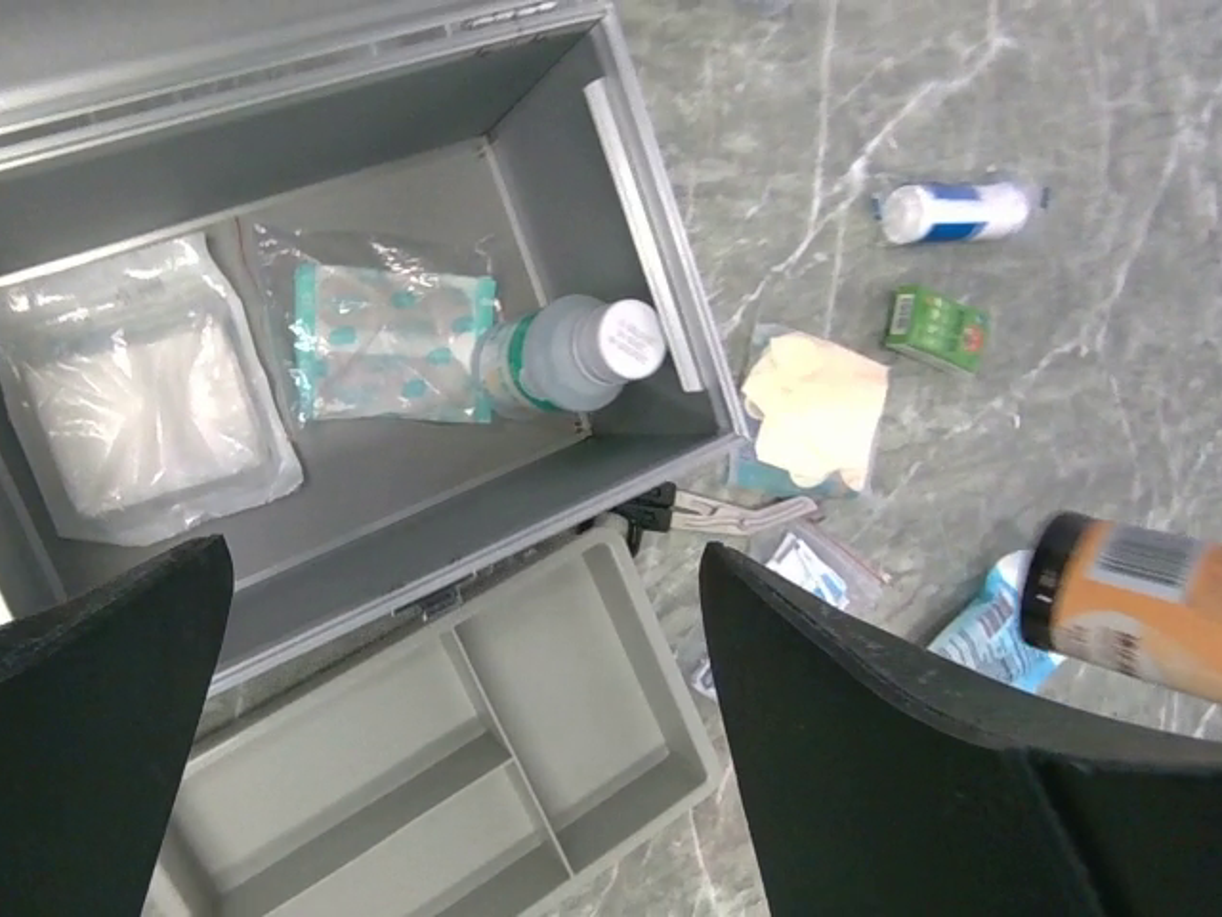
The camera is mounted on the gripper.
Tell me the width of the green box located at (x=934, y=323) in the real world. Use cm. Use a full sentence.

A gripper closing on the green box located at (x=934, y=323) needs an opening of about 3.5 cm.

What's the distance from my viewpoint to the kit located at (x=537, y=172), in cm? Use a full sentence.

The z-distance from the camera to the kit located at (x=537, y=172) is 35.1 cm.

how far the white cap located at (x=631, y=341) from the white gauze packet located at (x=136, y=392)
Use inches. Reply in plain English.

Straight-line distance, the white cap located at (x=631, y=341) to the white gauze packet located at (x=136, y=392): 7.4 in.

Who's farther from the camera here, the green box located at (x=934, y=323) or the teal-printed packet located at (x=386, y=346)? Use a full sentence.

Of the green box located at (x=934, y=323) and the teal-printed packet located at (x=386, y=346), the camera is farther from the green box.

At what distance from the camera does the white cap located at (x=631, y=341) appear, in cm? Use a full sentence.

The distance from the camera to the white cap located at (x=631, y=341) is 29.3 cm.

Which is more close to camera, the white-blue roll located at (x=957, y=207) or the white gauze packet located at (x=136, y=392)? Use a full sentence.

The white-blue roll located at (x=957, y=207) and the white gauze packet located at (x=136, y=392) differ in depth, and the closer of them is the white gauze packet.

